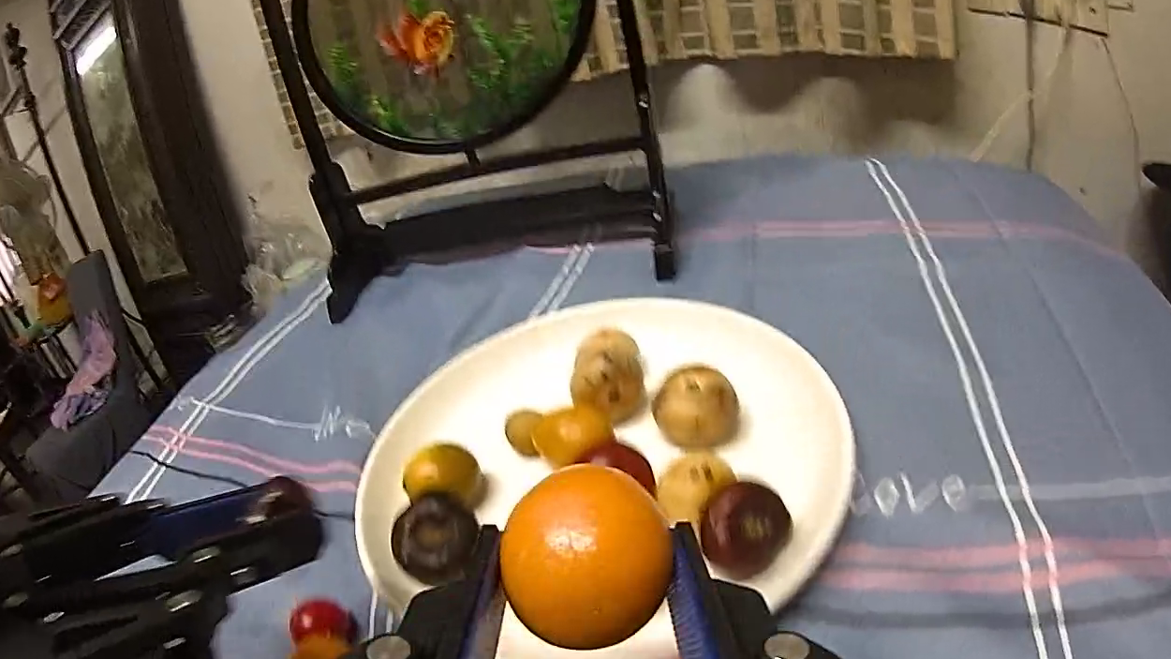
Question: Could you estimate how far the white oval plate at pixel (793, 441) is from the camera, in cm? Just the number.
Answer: 28.0

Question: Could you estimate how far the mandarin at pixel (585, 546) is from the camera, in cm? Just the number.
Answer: 10.1

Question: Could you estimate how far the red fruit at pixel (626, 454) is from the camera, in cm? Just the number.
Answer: 26.0

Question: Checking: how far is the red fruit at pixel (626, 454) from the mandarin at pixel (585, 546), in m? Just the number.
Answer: 0.160

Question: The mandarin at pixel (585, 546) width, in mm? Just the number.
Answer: 33

